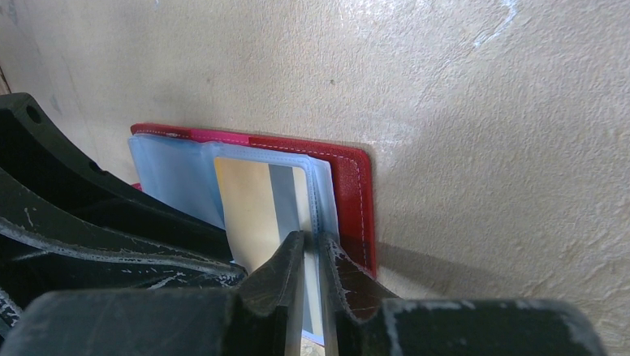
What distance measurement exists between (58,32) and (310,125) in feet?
0.696

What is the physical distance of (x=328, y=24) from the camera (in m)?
0.116

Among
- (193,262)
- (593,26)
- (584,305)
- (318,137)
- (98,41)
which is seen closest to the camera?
(593,26)

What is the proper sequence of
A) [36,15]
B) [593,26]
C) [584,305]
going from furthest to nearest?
[36,15] → [584,305] → [593,26]

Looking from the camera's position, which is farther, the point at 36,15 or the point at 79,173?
the point at 36,15

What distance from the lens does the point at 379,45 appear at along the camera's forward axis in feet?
0.354

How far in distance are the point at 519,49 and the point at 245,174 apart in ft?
0.371

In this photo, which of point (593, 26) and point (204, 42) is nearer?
point (593, 26)

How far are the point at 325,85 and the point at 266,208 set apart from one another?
0.063 m

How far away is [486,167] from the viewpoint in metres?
0.103

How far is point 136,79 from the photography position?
199 millimetres

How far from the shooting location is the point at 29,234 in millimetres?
112

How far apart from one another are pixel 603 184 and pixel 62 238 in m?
0.165

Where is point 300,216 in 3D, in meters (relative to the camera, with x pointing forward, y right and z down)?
(0.149, -0.006, 0.016)

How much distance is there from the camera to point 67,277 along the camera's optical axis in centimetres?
13.9

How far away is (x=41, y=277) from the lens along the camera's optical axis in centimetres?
13.5

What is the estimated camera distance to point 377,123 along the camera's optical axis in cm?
11.9

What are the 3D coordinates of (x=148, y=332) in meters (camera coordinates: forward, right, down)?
(0.031, -0.015, 0.014)

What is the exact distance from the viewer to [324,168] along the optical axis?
13.5cm

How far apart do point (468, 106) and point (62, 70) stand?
0.919ft

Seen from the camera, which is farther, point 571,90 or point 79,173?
point 79,173

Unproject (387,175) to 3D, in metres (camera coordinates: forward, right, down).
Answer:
(0.124, 0.026, -0.001)

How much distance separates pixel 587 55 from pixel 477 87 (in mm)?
24
